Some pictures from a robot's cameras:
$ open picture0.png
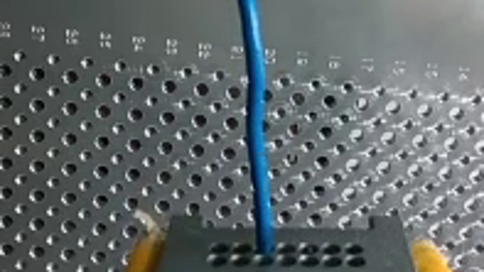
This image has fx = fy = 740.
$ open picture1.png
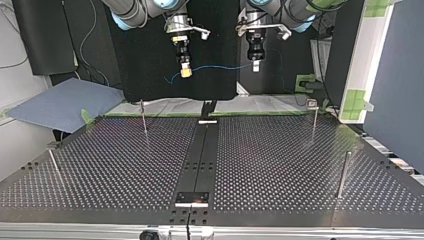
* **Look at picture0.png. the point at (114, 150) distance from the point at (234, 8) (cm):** 12
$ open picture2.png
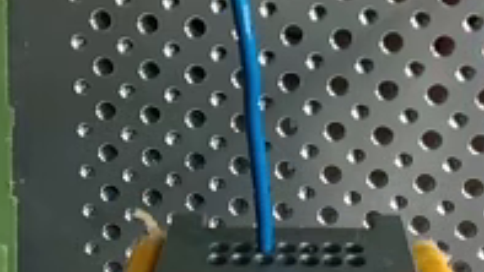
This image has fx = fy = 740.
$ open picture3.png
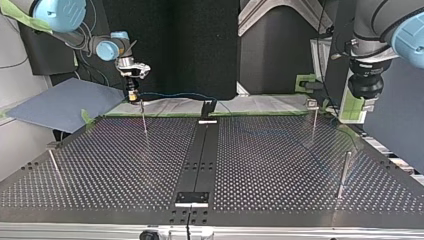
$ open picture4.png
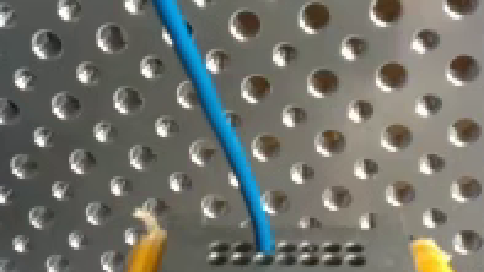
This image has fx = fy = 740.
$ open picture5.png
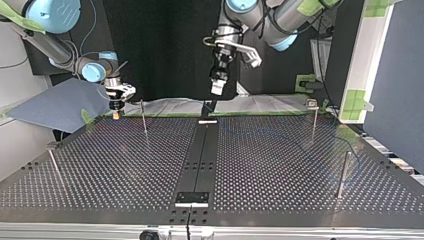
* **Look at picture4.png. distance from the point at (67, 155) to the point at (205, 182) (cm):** 5
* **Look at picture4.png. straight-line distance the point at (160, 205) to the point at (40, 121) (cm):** 5
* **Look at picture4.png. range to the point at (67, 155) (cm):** 24
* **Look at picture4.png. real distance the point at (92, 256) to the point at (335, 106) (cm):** 10
